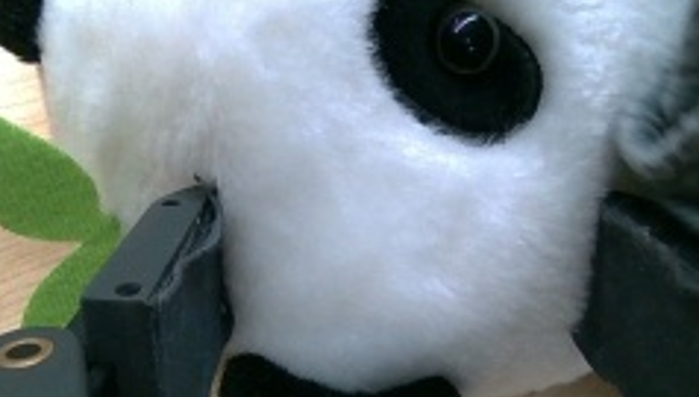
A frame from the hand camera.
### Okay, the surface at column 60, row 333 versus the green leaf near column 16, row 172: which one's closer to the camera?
the surface at column 60, row 333

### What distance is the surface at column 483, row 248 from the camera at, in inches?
3.7 in

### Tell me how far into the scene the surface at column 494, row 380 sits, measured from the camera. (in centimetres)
10.1 cm

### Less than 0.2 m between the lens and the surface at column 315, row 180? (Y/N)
Y

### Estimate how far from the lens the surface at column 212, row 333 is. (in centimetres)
9.1 cm

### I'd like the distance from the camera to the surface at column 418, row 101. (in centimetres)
9.1 cm

